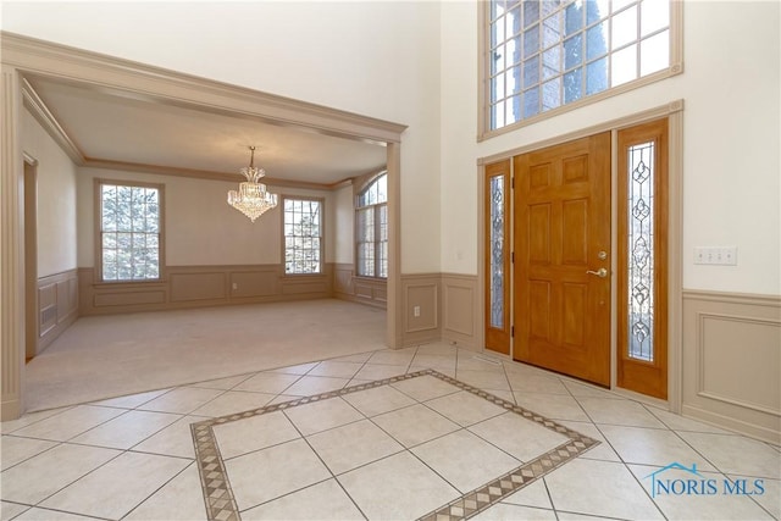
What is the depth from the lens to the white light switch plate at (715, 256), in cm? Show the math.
Edges: (693, 256), (737, 256)
Physical span across the view ≈ 28.2 cm
Span in pixels = 737 − 693 = 44 px
Focal length ≈ 360 px
Distance from the camera = focal length × physical span ÷ span in pixels = 360 × 28.2 ÷ 44 = 230.7 cm
